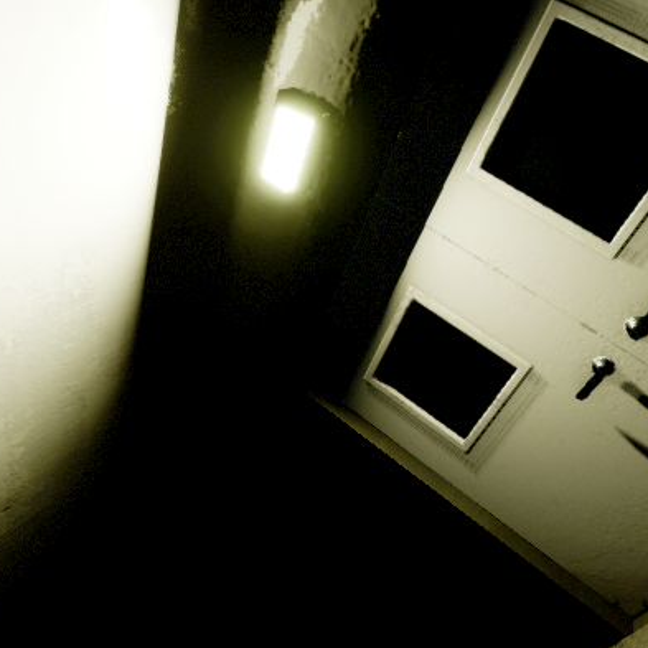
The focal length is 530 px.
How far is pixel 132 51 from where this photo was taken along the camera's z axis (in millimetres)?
2301

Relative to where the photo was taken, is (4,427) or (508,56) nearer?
(508,56)

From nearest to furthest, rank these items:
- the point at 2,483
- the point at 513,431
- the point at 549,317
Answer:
the point at 549,317, the point at 513,431, the point at 2,483

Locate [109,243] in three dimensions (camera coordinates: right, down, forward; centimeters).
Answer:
(-112, -45, 298)

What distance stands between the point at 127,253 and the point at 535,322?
2274mm

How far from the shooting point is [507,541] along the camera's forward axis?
327 cm

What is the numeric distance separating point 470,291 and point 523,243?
41 centimetres

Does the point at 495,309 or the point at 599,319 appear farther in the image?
the point at 495,309

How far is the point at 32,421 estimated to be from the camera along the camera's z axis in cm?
346

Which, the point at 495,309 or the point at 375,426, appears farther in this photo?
the point at 375,426

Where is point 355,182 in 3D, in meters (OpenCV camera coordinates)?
(0.17, -0.74, 2.66)

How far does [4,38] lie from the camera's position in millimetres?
1896

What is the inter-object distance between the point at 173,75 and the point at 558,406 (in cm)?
257

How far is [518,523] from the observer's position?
3.27 meters

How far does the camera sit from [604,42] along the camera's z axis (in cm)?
183

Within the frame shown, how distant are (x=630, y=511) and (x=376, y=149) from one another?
7.69 feet

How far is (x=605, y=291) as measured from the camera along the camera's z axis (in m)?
2.28

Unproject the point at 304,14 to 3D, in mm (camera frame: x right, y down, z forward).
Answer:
(-91, -1474, 2381)

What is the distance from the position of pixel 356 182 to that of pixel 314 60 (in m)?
0.62

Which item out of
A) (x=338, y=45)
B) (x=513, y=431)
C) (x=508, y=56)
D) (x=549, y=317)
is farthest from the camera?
(x=513, y=431)

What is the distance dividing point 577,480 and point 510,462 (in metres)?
0.38

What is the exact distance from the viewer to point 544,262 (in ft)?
7.84

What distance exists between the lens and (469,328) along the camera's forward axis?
2794 mm
